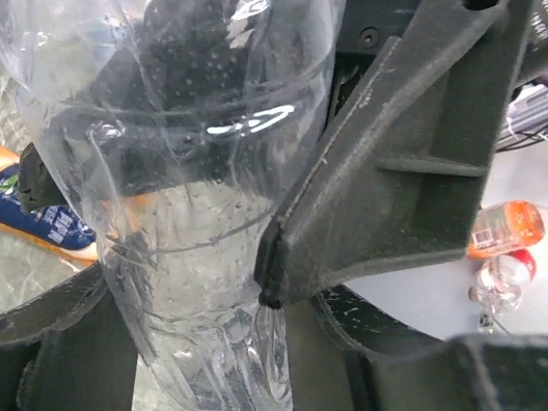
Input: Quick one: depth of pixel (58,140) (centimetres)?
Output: About 9.7 centimetres.
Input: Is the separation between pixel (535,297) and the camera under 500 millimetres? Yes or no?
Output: no
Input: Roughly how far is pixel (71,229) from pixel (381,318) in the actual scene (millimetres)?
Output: I'd say 359 millimetres.
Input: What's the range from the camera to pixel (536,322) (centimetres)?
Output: Roughly 108.8 centimetres.
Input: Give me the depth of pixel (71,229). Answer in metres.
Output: 0.385 metres, roughly.
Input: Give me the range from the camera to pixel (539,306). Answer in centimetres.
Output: 107.9 centimetres.
